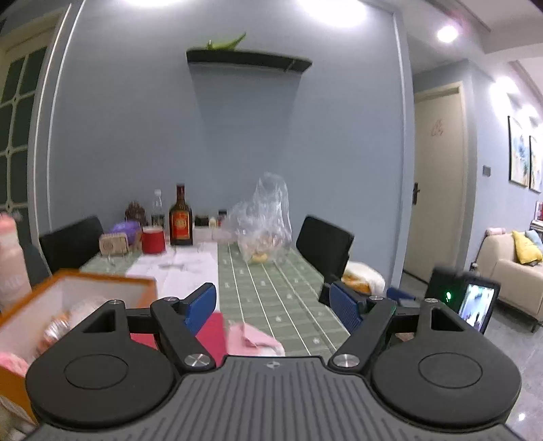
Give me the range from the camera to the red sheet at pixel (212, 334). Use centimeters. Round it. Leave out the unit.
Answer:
26
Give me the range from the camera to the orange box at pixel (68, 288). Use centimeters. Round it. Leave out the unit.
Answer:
36
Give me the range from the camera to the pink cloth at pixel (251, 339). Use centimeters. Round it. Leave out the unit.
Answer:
36
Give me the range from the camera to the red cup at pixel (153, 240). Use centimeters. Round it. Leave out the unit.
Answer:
84
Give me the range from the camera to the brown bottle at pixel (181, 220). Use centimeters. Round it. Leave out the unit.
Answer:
95
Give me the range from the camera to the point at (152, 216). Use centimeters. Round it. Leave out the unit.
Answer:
100
